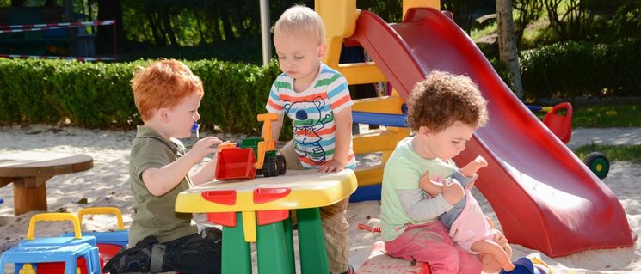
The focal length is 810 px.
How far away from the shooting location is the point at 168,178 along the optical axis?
9.68ft

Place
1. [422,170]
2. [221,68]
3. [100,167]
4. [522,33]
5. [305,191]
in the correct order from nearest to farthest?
1. [305,191]
2. [422,170]
3. [100,167]
4. [221,68]
5. [522,33]

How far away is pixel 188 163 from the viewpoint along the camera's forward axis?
2.89 metres

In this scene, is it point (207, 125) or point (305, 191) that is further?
point (207, 125)

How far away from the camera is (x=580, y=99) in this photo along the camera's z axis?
1357cm

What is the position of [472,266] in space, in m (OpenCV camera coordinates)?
(0.60, 0.51, 3.17)

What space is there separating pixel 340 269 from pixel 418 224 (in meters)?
0.53

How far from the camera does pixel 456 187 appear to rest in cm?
306

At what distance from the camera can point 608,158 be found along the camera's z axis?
24.8 ft

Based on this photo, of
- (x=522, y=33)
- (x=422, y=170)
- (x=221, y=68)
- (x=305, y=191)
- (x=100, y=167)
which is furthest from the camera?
(x=522, y=33)

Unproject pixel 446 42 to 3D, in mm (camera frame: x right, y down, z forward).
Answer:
(962, -725, 6191)

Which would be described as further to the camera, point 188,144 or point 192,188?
point 188,144

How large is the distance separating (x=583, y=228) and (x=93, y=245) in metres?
2.79

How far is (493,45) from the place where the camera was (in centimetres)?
1677

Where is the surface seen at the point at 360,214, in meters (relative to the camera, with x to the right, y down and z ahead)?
(0.28, 0.54, 5.65)

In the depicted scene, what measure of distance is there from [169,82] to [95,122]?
784 centimetres

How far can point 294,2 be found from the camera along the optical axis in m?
18.2

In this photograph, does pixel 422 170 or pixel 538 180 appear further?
pixel 538 180

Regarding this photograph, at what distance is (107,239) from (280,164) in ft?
3.81

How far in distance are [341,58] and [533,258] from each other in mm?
3964

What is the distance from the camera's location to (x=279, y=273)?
2.77m

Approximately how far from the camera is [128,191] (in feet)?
22.6

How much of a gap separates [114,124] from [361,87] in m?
4.13
